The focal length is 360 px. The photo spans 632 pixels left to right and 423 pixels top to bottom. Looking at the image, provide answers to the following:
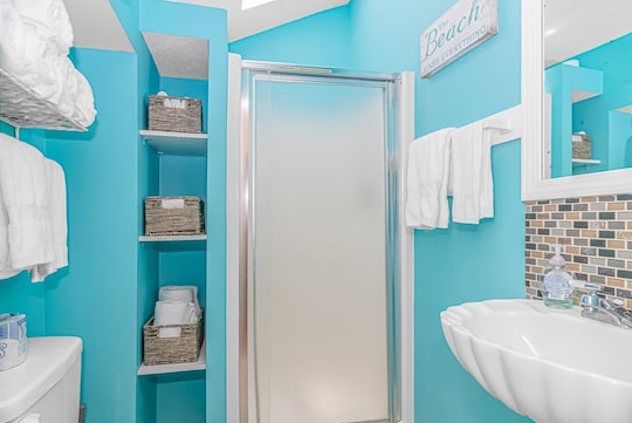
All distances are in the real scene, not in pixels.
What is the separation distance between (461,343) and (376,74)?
147cm

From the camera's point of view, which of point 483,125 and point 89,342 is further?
point 89,342

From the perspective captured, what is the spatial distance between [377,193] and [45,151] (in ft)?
4.97

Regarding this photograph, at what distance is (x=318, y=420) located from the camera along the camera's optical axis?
179 centimetres

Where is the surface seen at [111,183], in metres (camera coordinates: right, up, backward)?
(-0.89, 0.12, -1.57)

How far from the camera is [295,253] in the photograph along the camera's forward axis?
178 cm

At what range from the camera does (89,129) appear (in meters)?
1.55

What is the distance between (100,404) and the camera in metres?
1.54

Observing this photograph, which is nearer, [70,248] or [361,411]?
[70,248]

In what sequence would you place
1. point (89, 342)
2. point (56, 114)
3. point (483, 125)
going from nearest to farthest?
1. point (56, 114)
2. point (483, 125)
3. point (89, 342)

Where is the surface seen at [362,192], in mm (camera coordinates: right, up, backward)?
(235, 94, -1871)

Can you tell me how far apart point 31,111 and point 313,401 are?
1.65 metres

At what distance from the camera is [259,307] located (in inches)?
68.1

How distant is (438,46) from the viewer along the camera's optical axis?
65.3 inches

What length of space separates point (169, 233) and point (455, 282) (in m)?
1.31

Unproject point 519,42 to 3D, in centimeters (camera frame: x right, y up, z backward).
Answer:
(67, 55, -123)

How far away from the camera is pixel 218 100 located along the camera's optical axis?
5.52 feet

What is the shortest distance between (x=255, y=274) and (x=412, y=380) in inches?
39.3

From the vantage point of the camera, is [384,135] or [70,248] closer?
[70,248]

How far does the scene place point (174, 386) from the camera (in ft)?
6.86

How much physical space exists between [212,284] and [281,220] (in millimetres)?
437

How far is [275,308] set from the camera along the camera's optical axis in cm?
175

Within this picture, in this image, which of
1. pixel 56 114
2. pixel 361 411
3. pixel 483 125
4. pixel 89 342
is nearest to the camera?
pixel 56 114
